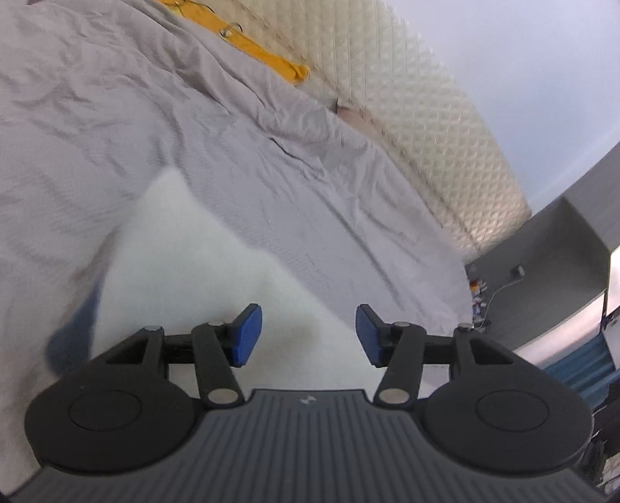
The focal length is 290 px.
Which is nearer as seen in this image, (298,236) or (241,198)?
(241,198)

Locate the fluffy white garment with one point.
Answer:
(186,271)

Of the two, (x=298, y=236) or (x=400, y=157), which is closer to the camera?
(x=298, y=236)

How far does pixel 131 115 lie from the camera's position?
346mm

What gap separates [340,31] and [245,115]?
0.534 meters

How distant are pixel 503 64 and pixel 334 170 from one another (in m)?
0.963

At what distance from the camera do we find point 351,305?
0.483m

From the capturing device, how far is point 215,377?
0.223 ft

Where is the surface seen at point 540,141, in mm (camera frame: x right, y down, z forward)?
(1150, -509, 1044)

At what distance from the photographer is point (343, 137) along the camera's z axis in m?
0.725

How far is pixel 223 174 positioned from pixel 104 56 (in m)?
0.331

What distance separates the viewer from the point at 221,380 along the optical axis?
0.220 feet

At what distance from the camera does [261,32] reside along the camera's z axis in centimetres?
78.8

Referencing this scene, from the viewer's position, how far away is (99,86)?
0.310 m

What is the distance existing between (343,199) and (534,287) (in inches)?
57.46

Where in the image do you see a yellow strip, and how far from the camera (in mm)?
[267, 54], 767 mm

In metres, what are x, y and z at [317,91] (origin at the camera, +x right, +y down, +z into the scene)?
(0.023, -0.534, 0.923)

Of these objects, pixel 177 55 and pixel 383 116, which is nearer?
pixel 177 55

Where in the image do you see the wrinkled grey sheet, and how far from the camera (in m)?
(116,108), 0.325 m

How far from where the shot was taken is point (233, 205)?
1.358ft
